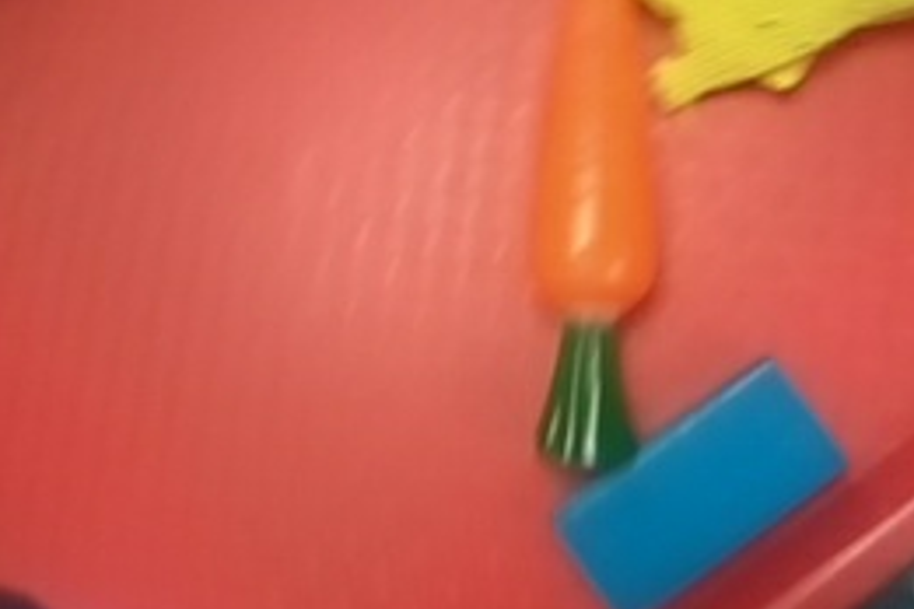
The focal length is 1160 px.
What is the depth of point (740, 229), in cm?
26.7
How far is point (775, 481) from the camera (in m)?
0.25
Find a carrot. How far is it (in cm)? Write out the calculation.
Position in the image: (590, 225)
Opposite edges: (537, 210), (653, 210)
Size in the image = 653 - 537 = 116 px
Physical size ≈ 2.5 cm
Depth = focal length × physical size / size in the image = 1160 × 2.5 / 116 = 25.0 cm
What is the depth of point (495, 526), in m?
0.26
